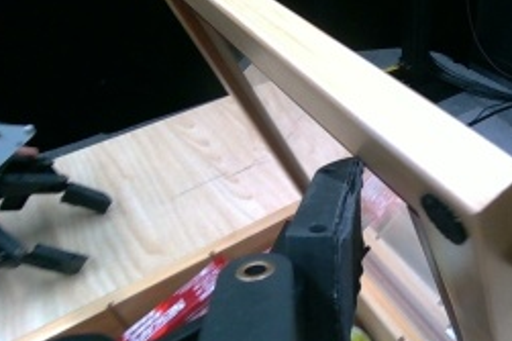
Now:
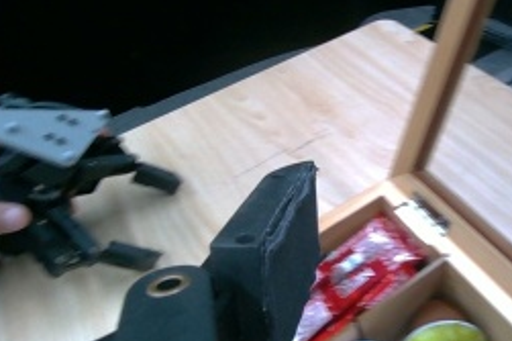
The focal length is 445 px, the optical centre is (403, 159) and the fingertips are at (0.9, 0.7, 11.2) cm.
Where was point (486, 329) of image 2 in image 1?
[372, 335]
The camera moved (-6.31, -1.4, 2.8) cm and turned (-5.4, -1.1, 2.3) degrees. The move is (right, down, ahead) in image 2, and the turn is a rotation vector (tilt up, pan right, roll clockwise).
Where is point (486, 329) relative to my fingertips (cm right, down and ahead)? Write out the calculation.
Same point in image 1: (372, 335)
Lens distortion: small
Corrected for the turn = (372, 335) rotated by (5.4, 1.1, -2.3) degrees = (387, 289)
Disparity in x = 387 - 486 = -99 px
Pixels from centre = 387 - 403 = -16 px
Depth = (focal length * move right - pixels from centre * move ahead) / disparity = (445 * (-6.31) - (-16) * 2.8) / (-99) = (-2807.95 - (-44.8)) / (-99) = -2763.15 / (-99) = 27.9 cm
Right of the camera = (x - centre x) * depth / focal length = (486 - 403) * 27.9 / 445 = 5.2 cm
Down from the camera = (y - centre y) * depth / focal length = (329 - 159) * 27.9 / 445 = 10.7 cm
From the fingertips = (right, down, depth) - fingertips = (5.2, 10.7, 27.9) - (0.9, 0.7, 11.2) = (4.3, 10.0, 16.7) cm
If I closed now, would that point be between the fingertips? no
